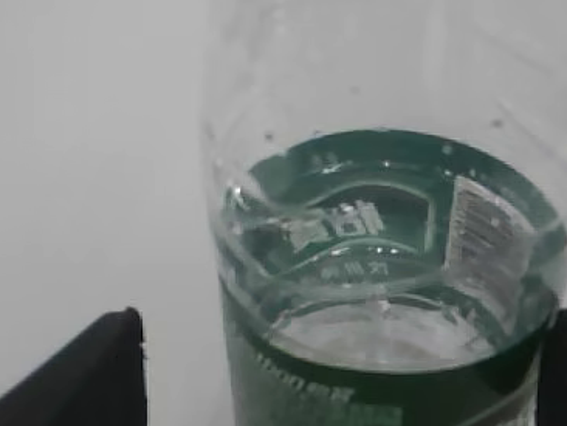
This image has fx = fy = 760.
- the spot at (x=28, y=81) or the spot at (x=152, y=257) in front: The spot at (x=152, y=257)
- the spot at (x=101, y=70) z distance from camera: 31.9 centimetres
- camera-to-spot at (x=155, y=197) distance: 26.0 centimetres
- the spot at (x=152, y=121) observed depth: 29.2 centimetres
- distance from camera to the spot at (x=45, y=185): 26.8 centimetres
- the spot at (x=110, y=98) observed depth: 30.5 centimetres
